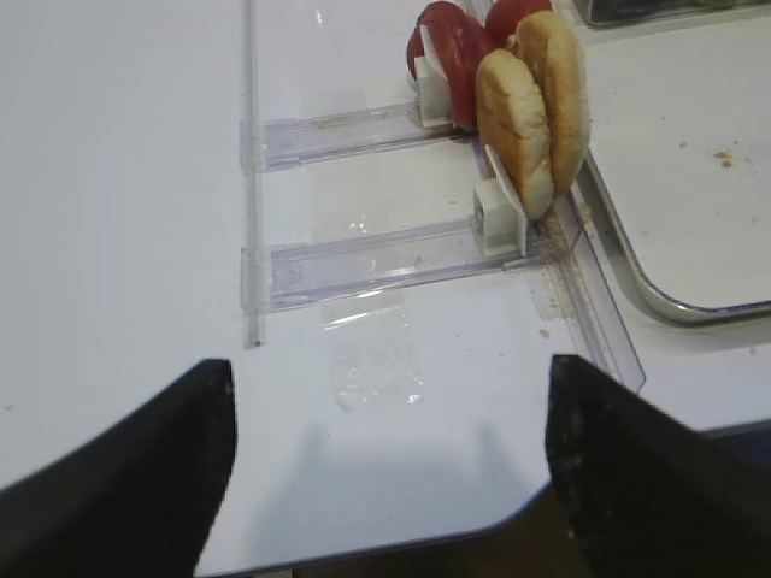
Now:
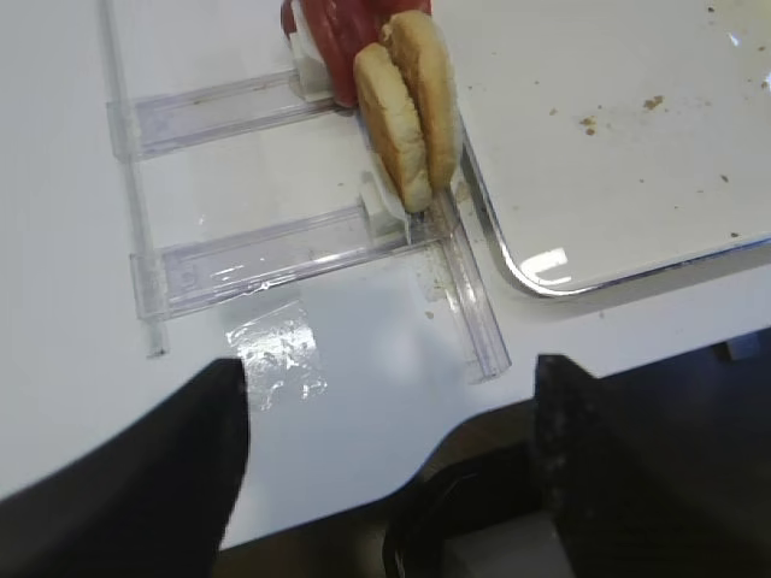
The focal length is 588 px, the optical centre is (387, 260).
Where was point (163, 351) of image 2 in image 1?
[259, 342]
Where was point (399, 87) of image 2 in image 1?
[525, 75]
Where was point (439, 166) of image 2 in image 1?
[564, 154]
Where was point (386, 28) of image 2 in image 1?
[511, 37]
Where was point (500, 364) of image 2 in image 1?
hidden
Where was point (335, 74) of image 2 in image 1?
[456, 90]
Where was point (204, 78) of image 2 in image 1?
[330, 109]
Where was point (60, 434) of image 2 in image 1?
hidden
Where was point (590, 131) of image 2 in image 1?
[727, 164]
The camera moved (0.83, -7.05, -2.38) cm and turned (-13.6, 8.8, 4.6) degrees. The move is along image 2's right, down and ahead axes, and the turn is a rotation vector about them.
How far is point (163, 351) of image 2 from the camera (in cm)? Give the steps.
Same point in image 1: (259, 342)
Lens distortion: small
Corrected for the turn = (259, 342) rotated by (13.6, -8.8, -4.6) degrees = (163, 216)
Shift in y = 216 − 351 = -135 px
Pixels from centre = 216 − 260 = -44 px
Depth = (focal length × move down − pixels from centre × move ahead) / shift = (588 × (-7.05) − (-44) × (-2.38)) / (-135) = (-4145.4 − 104.72) / (-135) = -4250.12 / (-135) = 31.5 cm
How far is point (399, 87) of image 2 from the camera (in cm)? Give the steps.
Same point in image 1: (525, 75)
Lens distortion: small
Corrected for the turn = (525, 75) rotated by (13.6, -8.8, -4.6) degrees = (420, -96)
Shift in y = -96 − 87 = -183 px
Pixels from centre = -96 − 260 = -356 px
Depth = (focal length × move down − pixels from centre × move ahead) / shift = (588 × (-7.05) − (-356) × (-2.38)) / (-183) = (-4145.4 − 847.28) / (-183) = -4992.68 / (-183) = 27.3 cm
